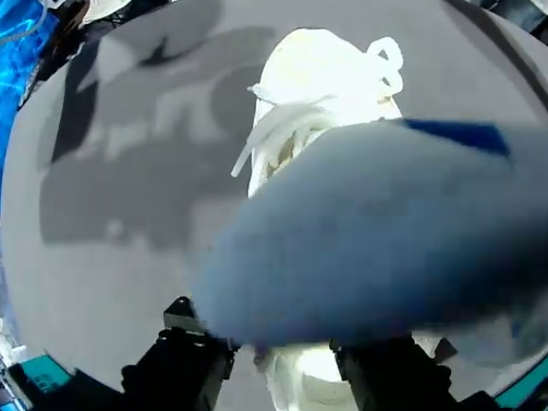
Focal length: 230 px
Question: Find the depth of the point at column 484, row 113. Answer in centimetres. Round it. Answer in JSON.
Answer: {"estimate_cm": 15}

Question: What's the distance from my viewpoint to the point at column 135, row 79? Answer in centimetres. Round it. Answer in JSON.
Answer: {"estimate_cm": 20}

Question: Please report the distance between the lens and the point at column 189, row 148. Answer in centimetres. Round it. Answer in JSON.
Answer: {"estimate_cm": 19}

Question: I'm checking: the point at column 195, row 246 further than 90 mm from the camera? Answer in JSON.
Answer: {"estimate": true}

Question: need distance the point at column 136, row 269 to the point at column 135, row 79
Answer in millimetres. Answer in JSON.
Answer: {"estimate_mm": 209}

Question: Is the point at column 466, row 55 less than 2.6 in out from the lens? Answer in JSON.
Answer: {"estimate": false}

